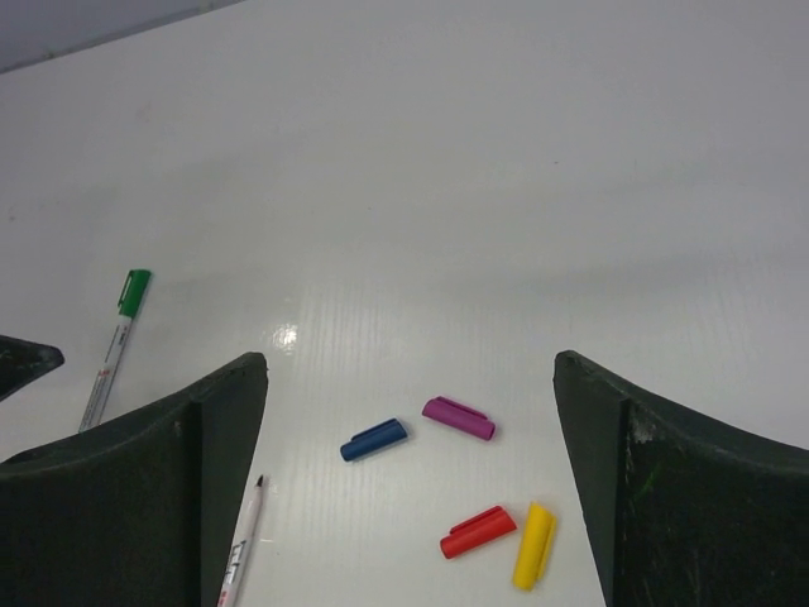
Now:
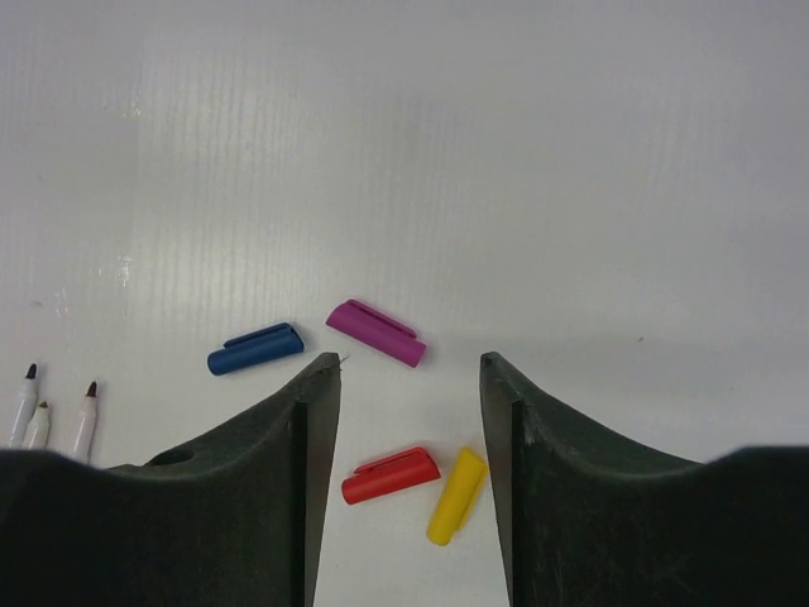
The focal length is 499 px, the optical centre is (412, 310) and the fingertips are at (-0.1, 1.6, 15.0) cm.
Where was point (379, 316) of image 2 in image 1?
[459, 406]
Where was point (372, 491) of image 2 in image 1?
[463, 545]
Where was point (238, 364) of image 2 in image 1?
[362, 451]
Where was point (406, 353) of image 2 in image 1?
[481, 430]
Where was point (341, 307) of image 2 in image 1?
[432, 402]
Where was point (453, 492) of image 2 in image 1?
[529, 539]
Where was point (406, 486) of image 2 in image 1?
[490, 539]
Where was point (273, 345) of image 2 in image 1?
[384, 434]
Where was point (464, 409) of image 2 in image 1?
[530, 472]
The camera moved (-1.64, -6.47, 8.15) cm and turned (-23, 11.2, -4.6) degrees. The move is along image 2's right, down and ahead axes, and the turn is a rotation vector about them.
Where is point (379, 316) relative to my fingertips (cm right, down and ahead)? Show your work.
Same point in image 1: (459, 406)
Lens distortion: small
Corrected for the turn = (459, 406) rotated by (23, -11.2, 4.6) degrees = (360, 202)
Shift in y = 202 - 316 = -114 px
Pixels from centre = 202 - 310 = -108 px
Depth = (focal length * move down - pixels from centre * move ahead) / shift = (499 * (-6.47) - (-108) * 8.15) / (-114) = (-3228.53 - (-880.2)) / (-114) = -2348.33 / (-114) = 20.6 cm
Right of the camera = (x - centre x) * depth / focal length = (379 - 412) * 20.6 / 499 = -1.4 cm
Down from the camera = (y - centre y) * depth / focal length = (316 - 310) * 20.6 / 499 = 0.2 cm
From the fingertips = (right, down, depth) - fingertips = (-1.4, 0.2, 20.6) - (-0.1, 1.6, 15.0) = (-1.3, -1.4, 5.6) cm
Between the fingers? no
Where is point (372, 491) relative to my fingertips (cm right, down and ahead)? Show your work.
Same point in image 1: (463, 545)
Lens distortion: small
Corrected for the turn = (463, 545) rotated by (23, -11.2, 4.6) degrees = (354, 328)
Shift in y = 328 - 491 = -163 px
Pixels from centre = 328 - 310 = 18 px
Depth = (focal length * move down - pixels from centre * move ahead) / shift = (499 * (-6.47) - 18 * 8.15) / (-163) = (-3228.53 - 146.7) / (-163) = -3375.23 / (-163) = 20.7 cm
Right of the camera = (x - centre x) * depth / focal length = (372 - 412) * 20.7 / 499 = -1.7 cm
Down from the camera = (y - centre y) * depth / focal length = (491 - 310) * 20.7 / 499 = 7.5 cm
From the fingertips = (right, down, depth) - fingertips = (-1.7, 7.5, 20.7) - (-0.1, 1.6, 15.0) = (-1.6, 5.9, 5.7) cm
Between the fingers? no
